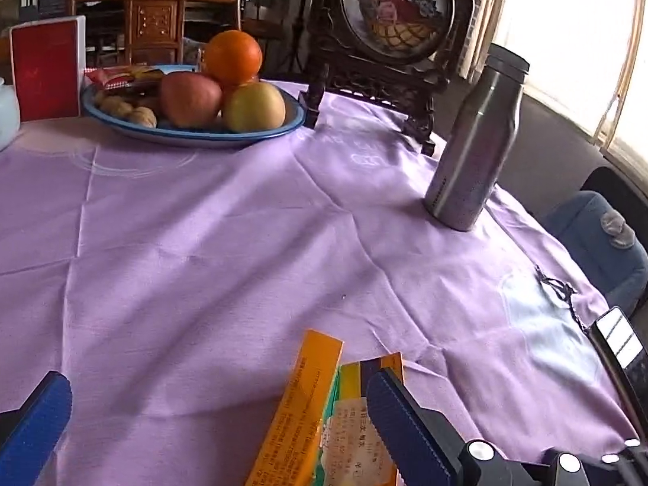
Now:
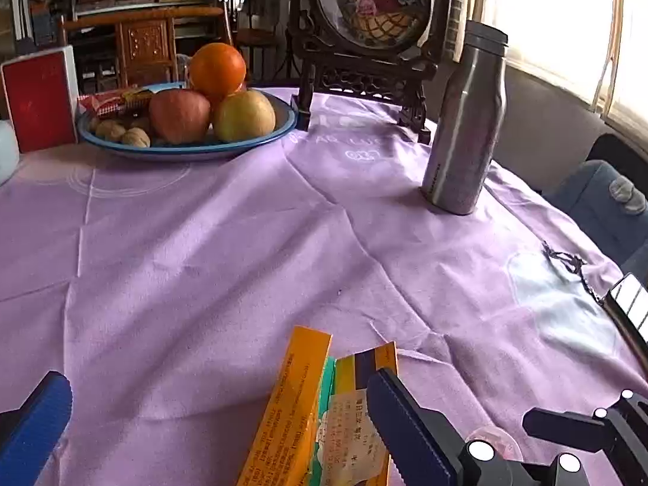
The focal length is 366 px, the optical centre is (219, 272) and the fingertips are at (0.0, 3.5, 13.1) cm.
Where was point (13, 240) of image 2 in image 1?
[9, 212]
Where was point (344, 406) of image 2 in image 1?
[349, 413]
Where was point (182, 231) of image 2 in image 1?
[189, 218]
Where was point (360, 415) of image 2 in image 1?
[365, 422]
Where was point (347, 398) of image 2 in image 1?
[352, 404]
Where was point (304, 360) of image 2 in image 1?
[316, 365]
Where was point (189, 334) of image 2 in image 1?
[194, 328]
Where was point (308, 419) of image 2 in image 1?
[318, 425]
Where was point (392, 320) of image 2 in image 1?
[393, 329]
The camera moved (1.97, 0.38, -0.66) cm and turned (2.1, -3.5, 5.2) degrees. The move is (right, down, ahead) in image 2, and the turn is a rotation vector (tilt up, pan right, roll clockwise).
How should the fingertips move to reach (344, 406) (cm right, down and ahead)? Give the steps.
Match in image 1: (349, 413)
Lens distortion: too large to triangulate
Estimated depth ≈ 16.7 cm
Right of the camera ≈ 6.3 cm
Down from the camera ≈ 6.7 cm
Offset = (right, down, depth) - fingertips = (6.3, 6.7, 16.7) - (0.0, 3.5, 13.1) = (6.3, 3.2, 3.6) cm
Between the fingers? no
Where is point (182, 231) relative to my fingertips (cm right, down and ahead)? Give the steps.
Match in image 1: (189, 218)
Lens distortion: small
Corrected for the turn = (189, 218) rotated by (-2.1, 3.5, -5.2) degrees = (207, 234)
Parallax in x = 207 - 182 = 25 px
Pixels from centre = 207 - 219 = -12 px
Depth = (focal length * move right - pixels from centre * move ahead) / parallax = (366 * 1.97 - (-12) * (-0.66)) / 25 = (721.02 - 7.92) / 25 = 713.1 / 25 = 28.5 cm
Right of the camera = (x - centre x) * depth / focal length = (182 - 219) * 28.5 / 366 = -2.9 cm
Down from the camera = (y - centre y) * depth / focal length = (231 - 272) * 28.5 / 366 = -3.2 cm
Offset = (right, down, depth) - fingertips = (-2.9, -3.2, 28.5) - (0.0, 3.5, 13.1) = (-2.9, -6.7, 15.4) cm
Between the fingers? no
